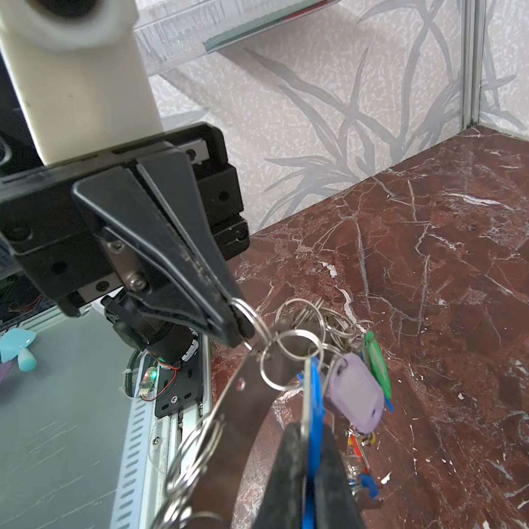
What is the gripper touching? The black gripper is holding a metal ring that is linked to other rings.
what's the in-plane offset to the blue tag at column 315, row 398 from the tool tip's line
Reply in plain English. Jog 0.005 m to the right and 0.014 m up.
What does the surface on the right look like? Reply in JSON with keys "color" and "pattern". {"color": "reddish-brown", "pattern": "marbled with pale veins"}
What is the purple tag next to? The purple tag is next to a green tag.
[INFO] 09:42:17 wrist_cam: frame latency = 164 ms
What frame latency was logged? The logged frame latency was 164 ms.
